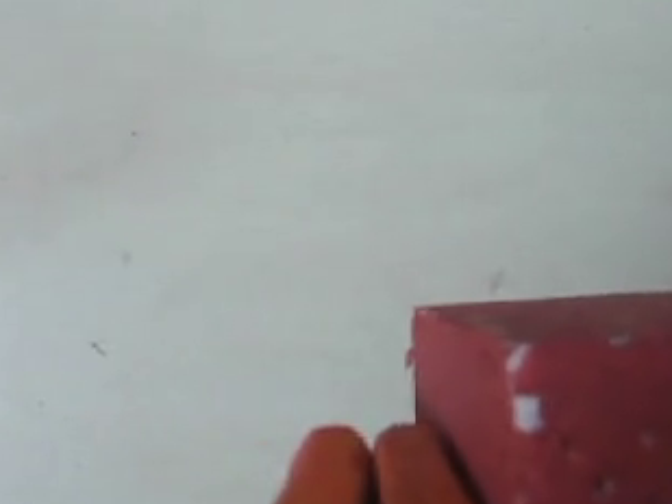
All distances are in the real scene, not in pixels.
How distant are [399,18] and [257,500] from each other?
4.93 inches

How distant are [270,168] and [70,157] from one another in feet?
0.158

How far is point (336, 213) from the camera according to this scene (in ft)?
0.875

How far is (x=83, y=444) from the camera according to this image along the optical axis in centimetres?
25.7

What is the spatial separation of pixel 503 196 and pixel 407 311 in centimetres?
3.8

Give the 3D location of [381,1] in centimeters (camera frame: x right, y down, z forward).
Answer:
(1.2, -6.4, 27.1)

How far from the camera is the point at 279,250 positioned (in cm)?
26.5

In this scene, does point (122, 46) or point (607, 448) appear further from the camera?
point (122, 46)

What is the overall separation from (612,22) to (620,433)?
0.674 feet

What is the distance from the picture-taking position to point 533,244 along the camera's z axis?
27.2cm

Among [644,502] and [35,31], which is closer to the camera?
[644,502]

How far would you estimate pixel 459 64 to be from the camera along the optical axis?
0.893 ft

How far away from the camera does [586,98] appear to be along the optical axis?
275 millimetres

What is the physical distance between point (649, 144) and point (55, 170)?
0.493 feet

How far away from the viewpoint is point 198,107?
264mm

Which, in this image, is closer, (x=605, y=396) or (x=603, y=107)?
(x=605, y=396)

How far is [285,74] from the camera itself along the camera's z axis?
26.7 centimetres

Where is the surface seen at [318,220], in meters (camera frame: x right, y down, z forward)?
(-0.004, -0.008, 0.266)

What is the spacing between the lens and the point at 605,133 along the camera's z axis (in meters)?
0.275

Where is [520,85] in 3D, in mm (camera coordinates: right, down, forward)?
(48, -43, 274)
